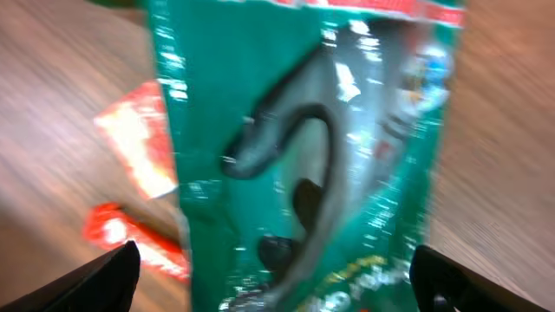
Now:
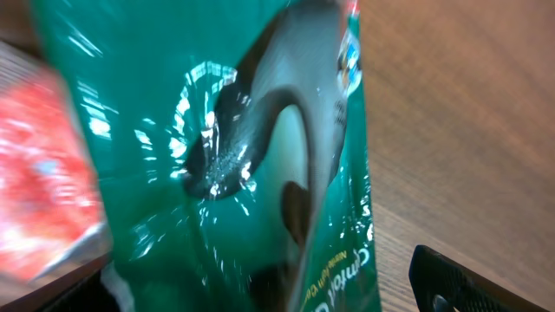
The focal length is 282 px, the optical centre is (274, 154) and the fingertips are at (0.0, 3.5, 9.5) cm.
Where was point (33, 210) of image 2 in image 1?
[157, 155]
